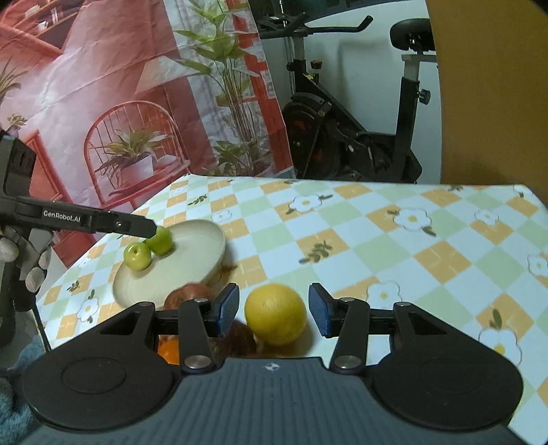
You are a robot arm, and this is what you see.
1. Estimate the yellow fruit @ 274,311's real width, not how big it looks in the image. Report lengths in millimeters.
53 millimeters
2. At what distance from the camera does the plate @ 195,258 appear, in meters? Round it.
0.36 meters
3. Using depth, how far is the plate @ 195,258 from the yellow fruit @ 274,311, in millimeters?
201 millimeters
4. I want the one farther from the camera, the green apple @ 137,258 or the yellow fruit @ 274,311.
The green apple
